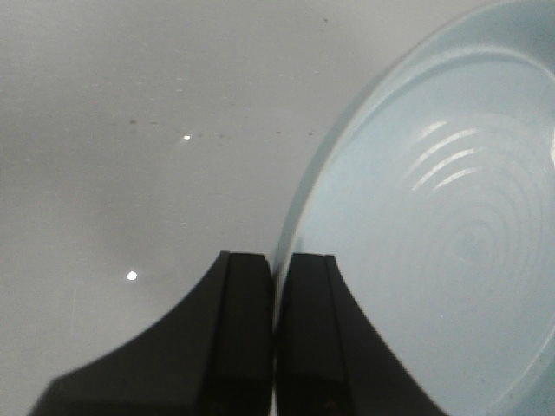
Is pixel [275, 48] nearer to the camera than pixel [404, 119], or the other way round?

pixel [404, 119]

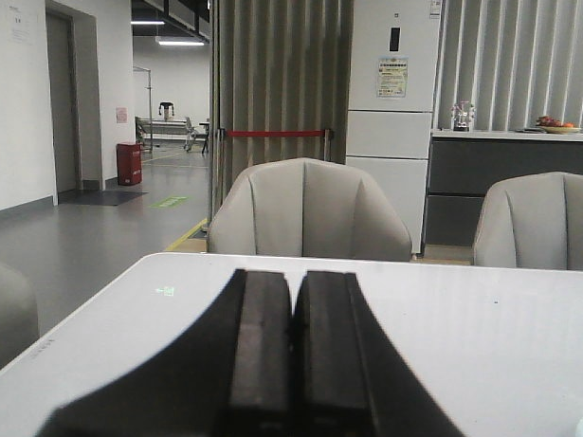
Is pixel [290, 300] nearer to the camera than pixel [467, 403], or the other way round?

pixel [290, 300]

